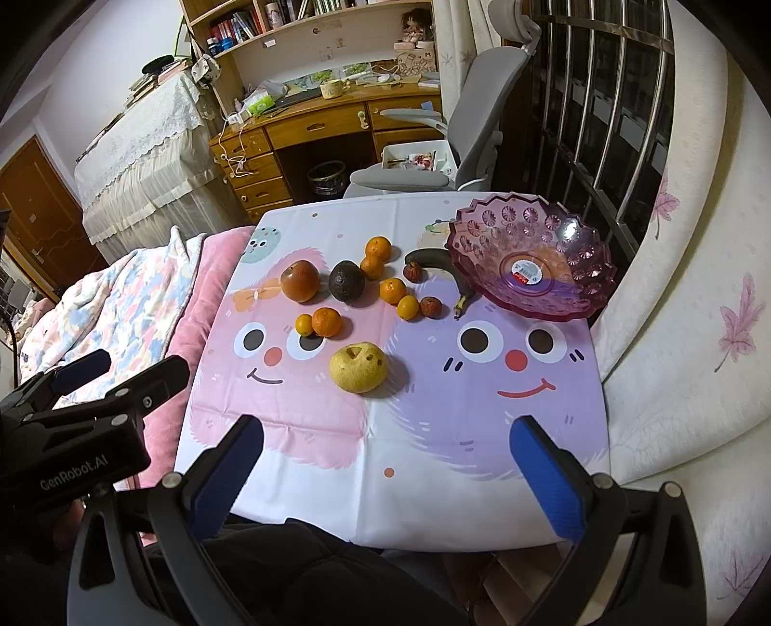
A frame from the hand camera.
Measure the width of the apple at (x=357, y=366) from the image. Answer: Close to 71 millimetres.
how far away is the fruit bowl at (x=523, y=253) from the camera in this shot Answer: Depth: 468 millimetres.
